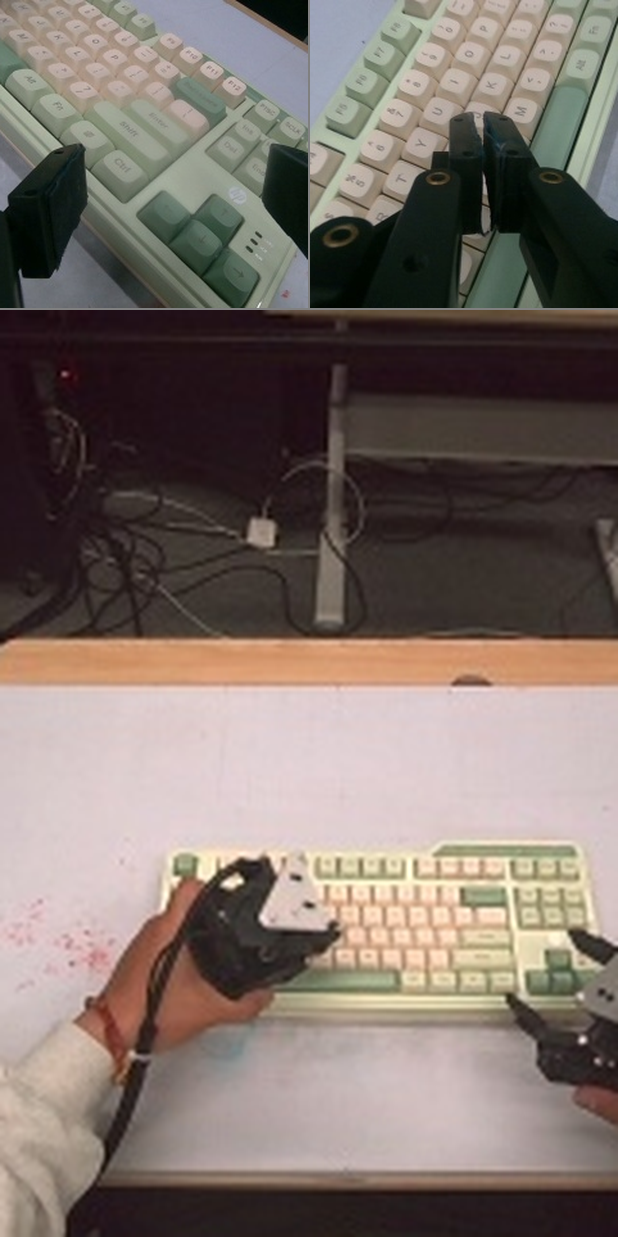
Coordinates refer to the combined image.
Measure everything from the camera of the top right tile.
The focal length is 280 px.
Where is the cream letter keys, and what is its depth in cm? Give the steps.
Location: (404, 116)
Edge pixels: (383, 112), (415, 125)
Span in pixels = √((415 − 383)² + (125 − 112)²) = 35 px
Real span ≈ 1.7 cm
Depth = focal length × real span ÷ span in pixels = 280 × 1.7 ÷ 35 = 13.6 cm
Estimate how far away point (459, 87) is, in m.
0.143
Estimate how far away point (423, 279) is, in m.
0.049
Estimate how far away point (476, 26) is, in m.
0.156
